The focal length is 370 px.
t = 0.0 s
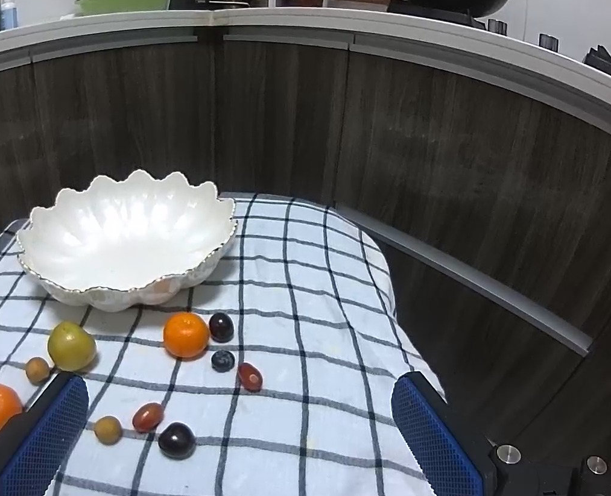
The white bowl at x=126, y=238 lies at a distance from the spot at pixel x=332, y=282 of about two hundred ninety-three millimetres.
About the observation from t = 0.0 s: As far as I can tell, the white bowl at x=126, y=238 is four hundred eighty-five millimetres from the camera.
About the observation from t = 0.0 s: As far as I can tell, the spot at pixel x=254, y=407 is two hundred ninety-five millimetres from the camera.
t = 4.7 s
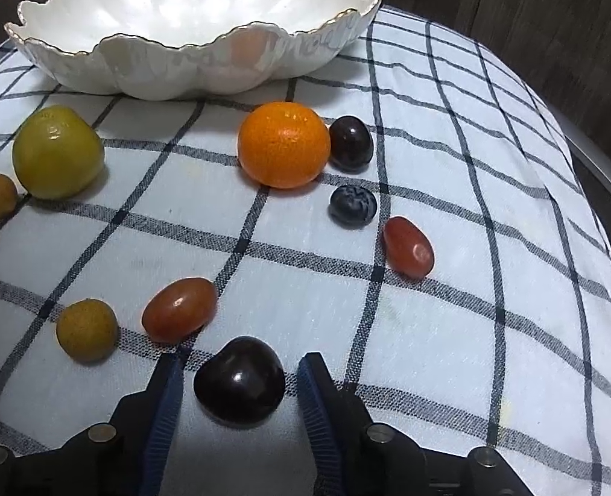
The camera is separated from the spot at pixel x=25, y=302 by one hundred twenty-two millimetres.
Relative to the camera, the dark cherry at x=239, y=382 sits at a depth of one hundred three millimetres.
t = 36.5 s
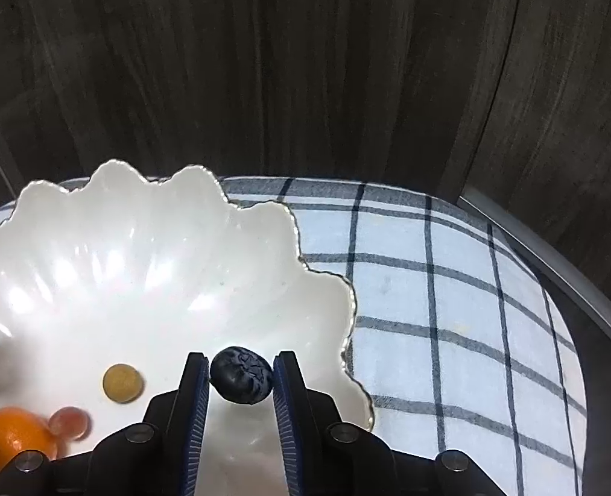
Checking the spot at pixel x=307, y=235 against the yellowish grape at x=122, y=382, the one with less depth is the yellowish grape at x=122, y=382.
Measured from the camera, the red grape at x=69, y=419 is one hundred fifty-four millimetres away.
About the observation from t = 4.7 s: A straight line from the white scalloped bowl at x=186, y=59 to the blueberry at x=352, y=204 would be one hundred six millimetres long.
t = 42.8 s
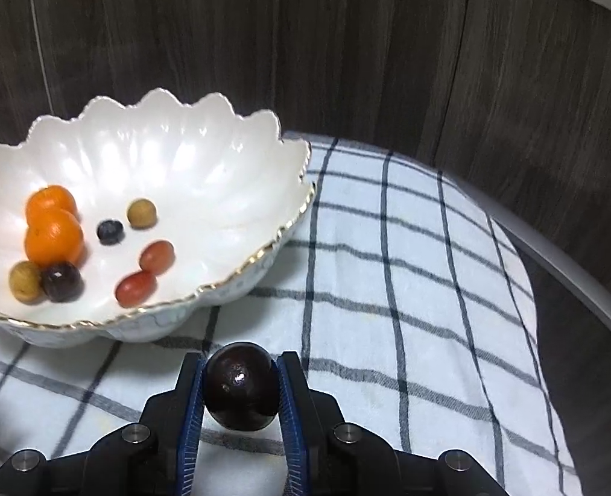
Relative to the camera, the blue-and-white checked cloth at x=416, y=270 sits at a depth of two hundred seventy-four millimetres.
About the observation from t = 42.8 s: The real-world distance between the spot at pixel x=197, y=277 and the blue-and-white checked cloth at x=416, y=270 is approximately one hundred sixty millimetres.
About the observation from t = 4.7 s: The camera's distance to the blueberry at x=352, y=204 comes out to one hundred sixty-three millimetres.
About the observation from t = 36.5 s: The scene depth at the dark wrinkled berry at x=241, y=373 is one hundred nine millimetres.
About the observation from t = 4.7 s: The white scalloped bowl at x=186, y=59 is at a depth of one hundred fifty-eight millimetres.
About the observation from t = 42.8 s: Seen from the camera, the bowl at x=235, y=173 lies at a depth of three hundred fourteen millimetres.
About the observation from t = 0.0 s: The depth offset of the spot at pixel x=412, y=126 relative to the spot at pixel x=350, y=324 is two hundred six millimetres.
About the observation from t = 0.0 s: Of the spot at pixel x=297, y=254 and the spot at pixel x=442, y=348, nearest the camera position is the spot at pixel x=297, y=254.
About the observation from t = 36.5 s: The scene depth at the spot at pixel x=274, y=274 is two hundred eleven millimetres.
